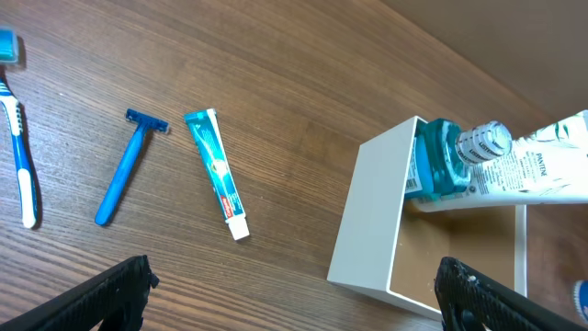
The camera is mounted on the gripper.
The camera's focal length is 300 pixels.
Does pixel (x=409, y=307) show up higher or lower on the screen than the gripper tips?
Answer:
lower
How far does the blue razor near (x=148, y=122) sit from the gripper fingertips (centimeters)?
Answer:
approx. 25.8 cm
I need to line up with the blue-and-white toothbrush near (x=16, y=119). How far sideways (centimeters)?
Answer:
23.9 cm left
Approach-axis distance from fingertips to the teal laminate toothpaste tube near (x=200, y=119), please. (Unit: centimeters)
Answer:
approx. 23.8 cm
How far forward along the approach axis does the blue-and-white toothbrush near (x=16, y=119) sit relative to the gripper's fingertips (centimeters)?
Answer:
approx. 17.5 cm
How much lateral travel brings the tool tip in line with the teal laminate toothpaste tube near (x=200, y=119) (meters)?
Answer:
0.100 m left
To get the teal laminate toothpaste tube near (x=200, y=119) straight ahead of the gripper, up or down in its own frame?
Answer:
down
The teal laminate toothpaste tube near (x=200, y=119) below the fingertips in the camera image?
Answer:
no
